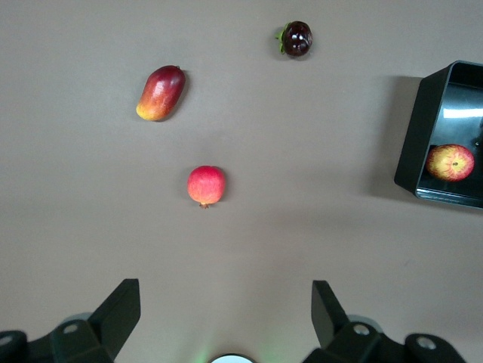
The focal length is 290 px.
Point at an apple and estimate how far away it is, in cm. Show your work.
Pixel: (450, 162)
Opposite edges: (450, 144), (450, 181)
Apparent size = 181 − 144 = 37 px
Real size ≈ 7.1 cm
Depth = focal length × real size / apparent size = 290 × 7.1 / 37 = 55.6 cm
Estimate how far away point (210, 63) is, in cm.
59.4
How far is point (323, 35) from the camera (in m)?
0.577
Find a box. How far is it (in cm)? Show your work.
Pixel: (447, 116)
Opposite edges: (438, 71), (438, 200)
Apparent size = 200 − 71 = 129 px
Real size ≈ 25.7 cm
Depth = focal length × real size / apparent size = 290 × 25.7 / 129 = 57.8 cm
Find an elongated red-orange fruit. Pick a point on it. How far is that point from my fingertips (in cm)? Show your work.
Where the fingertips would meet: at (225, 295), depth ≈ 16.4 cm
Elongated red-orange fruit: at (164, 83), depth ≈ 55.1 cm
Ahead = object depth − fingertip depth = 55.1 − 16.4 = 38.7 cm
Right of the fingertips ≈ -13.9 cm
Down from the fingertips ≈ -25.3 cm
Total distance = √(ahead² + right² + down²) = √(38.7² + (-13.9)² + (-25.3)²) = 48.3 cm
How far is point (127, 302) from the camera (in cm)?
13.6
